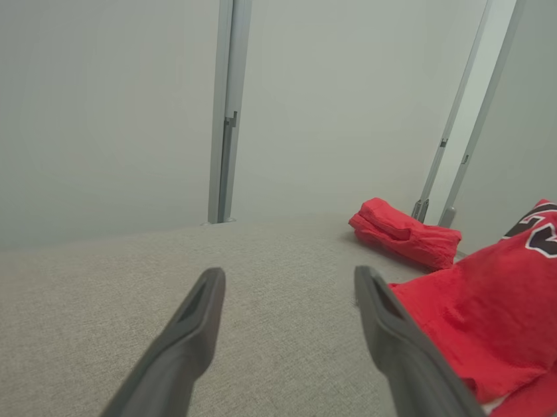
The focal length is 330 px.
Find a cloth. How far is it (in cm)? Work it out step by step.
Position in the image: (388, 229)
Edge pixels: (355, 213), (455, 255)
Size in pixels = √((455 − 355)² + (255 − 213)²) = 108 px
Physical size ≈ 14.4 cm
Depth = focal length × physical size / size in pixels = 330 × 14.4 / 108 = 44.0 cm
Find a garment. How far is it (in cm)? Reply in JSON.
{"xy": [526, 312], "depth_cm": 25.2}
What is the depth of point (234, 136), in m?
0.773
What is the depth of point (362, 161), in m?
1.081
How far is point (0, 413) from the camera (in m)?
0.172
